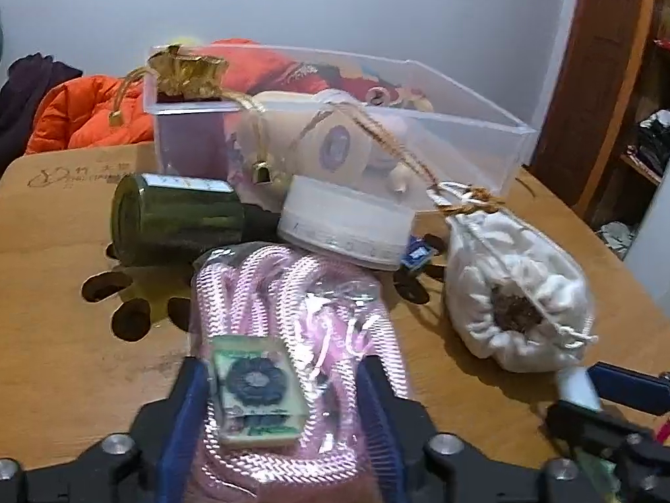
If the gripper is at the image centre, which way, left or right, must it move in the image to reach the dark green jar? left
Which side edge of the image, right or left, would the dark green jar reach first if pushed sideways along the shortest route out? left
